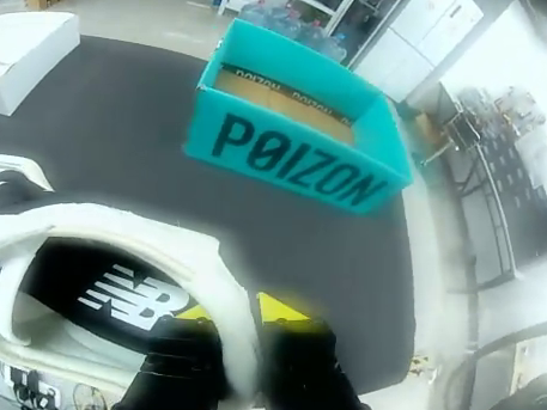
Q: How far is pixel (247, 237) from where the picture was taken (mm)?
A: About 412 mm.
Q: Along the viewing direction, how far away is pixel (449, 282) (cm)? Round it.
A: About 189 cm.
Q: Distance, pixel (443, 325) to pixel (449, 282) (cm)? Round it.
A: About 43 cm.
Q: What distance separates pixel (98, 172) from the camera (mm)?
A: About 339 mm.
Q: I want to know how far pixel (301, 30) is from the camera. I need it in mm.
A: About 1931 mm.
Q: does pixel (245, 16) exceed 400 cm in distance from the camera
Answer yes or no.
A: No.
